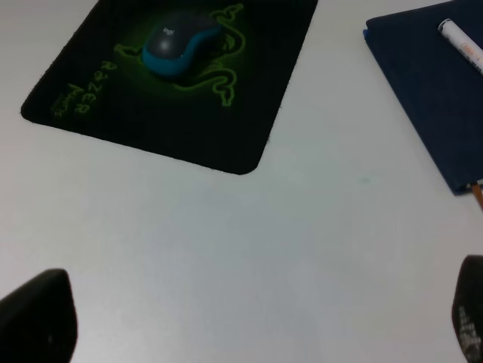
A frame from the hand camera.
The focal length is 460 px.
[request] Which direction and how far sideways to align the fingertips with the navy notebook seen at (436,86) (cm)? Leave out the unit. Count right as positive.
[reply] +17.9
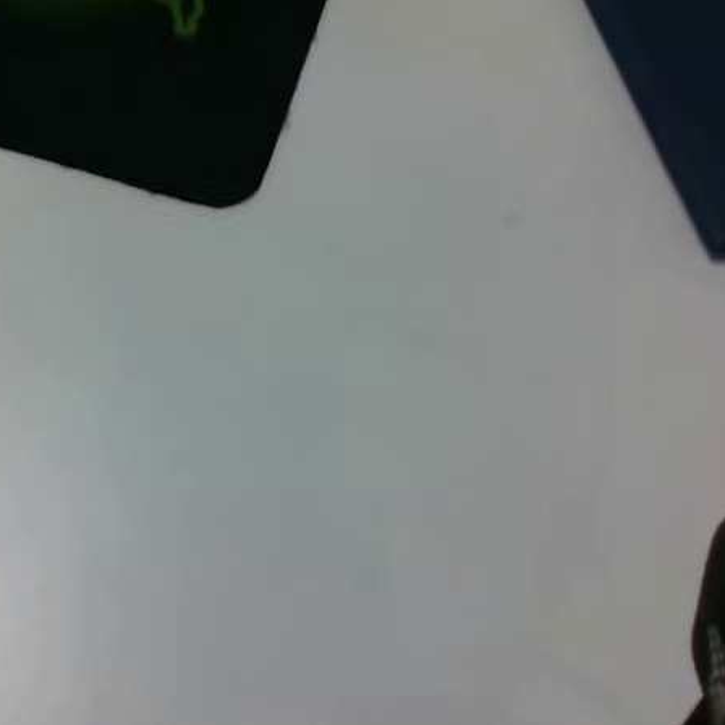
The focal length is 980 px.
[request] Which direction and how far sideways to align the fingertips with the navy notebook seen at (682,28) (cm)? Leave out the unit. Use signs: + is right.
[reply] +16.6
